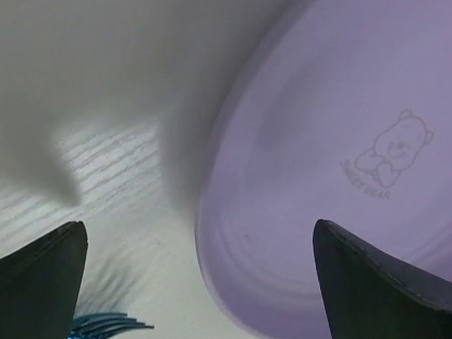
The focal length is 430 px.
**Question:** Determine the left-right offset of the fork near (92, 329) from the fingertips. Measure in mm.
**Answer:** Just about 48 mm to the left.

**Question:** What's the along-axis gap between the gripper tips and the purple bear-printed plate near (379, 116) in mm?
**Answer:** About 53 mm, forward only.

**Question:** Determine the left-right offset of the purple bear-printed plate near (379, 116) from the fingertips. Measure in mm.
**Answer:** 76 mm to the right to line up with the purple bear-printed plate near (379, 116).

